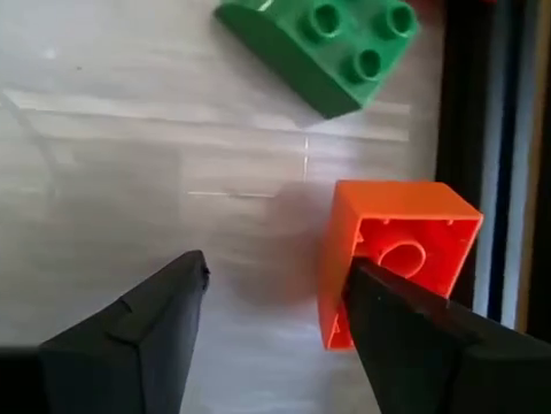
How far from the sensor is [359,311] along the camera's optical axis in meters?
0.10

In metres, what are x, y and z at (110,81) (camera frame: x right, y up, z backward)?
(-0.044, 0.034, -0.096)

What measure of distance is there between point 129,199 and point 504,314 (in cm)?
13.4

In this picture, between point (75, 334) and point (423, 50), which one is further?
point (423, 50)

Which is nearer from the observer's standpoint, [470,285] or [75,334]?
[75,334]

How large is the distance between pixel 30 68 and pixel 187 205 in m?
0.05

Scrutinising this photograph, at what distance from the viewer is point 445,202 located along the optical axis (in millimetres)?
101

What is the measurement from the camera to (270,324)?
119 millimetres

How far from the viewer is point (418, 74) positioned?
136 millimetres

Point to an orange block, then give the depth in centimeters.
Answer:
(401, 259), 10.5 centimeters

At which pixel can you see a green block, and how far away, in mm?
(332, 40), 102 mm

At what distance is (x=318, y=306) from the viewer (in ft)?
0.40

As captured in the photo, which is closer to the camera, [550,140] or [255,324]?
[255,324]

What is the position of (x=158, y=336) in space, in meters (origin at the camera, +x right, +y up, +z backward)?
(-0.021, -0.023, -0.064)

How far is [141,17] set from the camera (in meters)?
0.10

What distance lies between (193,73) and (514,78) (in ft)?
0.36

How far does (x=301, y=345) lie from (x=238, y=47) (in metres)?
0.10

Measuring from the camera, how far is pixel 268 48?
10.7 cm

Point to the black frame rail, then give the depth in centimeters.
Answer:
(498, 173), 13.7 centimeters

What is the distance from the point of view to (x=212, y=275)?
0.11m
